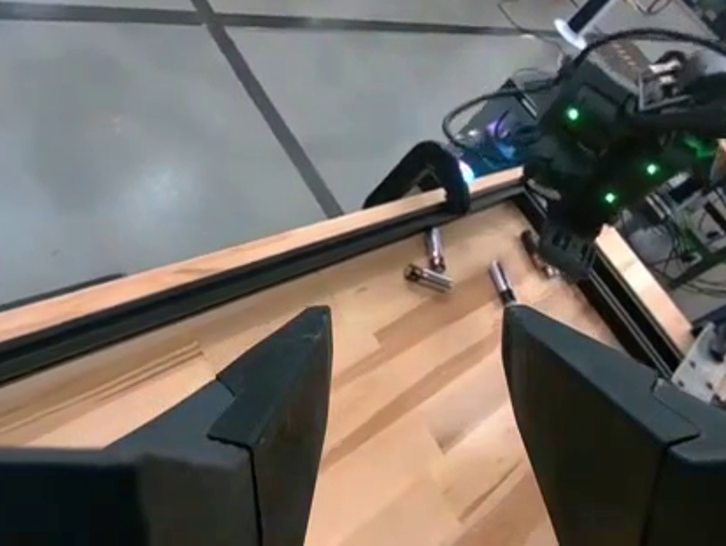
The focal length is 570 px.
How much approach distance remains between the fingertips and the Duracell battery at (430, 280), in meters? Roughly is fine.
0.41 meters.
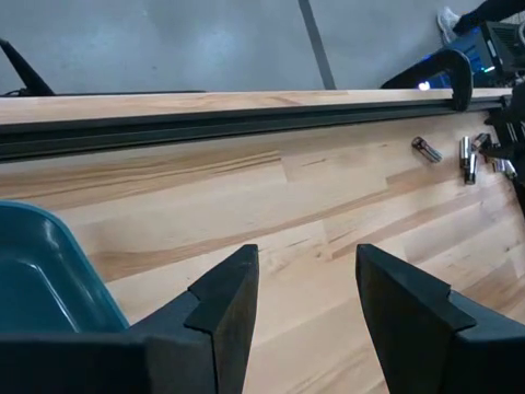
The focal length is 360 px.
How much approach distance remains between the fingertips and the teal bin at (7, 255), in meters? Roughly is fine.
0.10 meters.
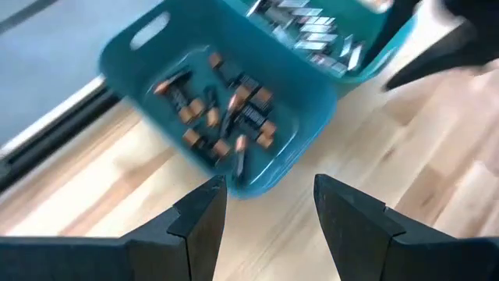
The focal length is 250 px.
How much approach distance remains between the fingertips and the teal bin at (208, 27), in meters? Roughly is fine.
0.23 meters.
